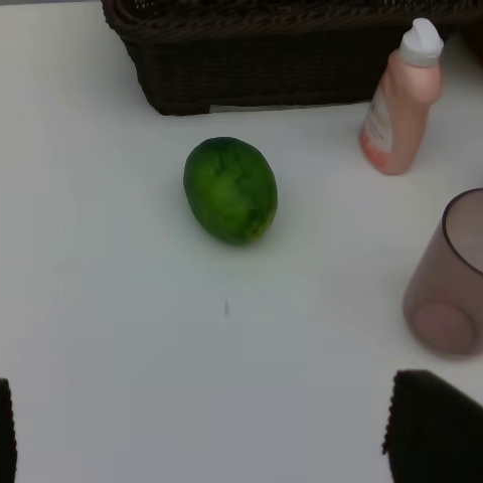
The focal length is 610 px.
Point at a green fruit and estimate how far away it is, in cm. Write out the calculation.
Pixel: (230, 190)
Opposite edges: (206, 140), (256, 239)
Size in the image = √((256 − 206)² + (239 − 140)²) = 111 px
Physical size ≈ 8.3 cm
Distance = focal length × physical size / size in the image = 610 × 8.3 / 111 = 45.6 cm
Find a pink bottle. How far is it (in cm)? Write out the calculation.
Pixel: (399, 112)
Opposite edges: (377, 170), (434, 25)
Size in the image = √((434 − 377)² + (170 − 25)²) = 156 px
Physical size ≈ 11.7 cm
Distance = focal length × physical size / size in the image = 610 × 11.7 / 156 = 45.8 cm
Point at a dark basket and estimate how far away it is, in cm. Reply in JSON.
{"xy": [279, 70], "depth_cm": 49.6}
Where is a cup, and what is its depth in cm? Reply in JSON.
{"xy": [460, 283], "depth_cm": 33.7}
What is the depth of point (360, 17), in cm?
45.1
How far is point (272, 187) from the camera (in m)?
0.429
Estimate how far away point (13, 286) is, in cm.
43.0
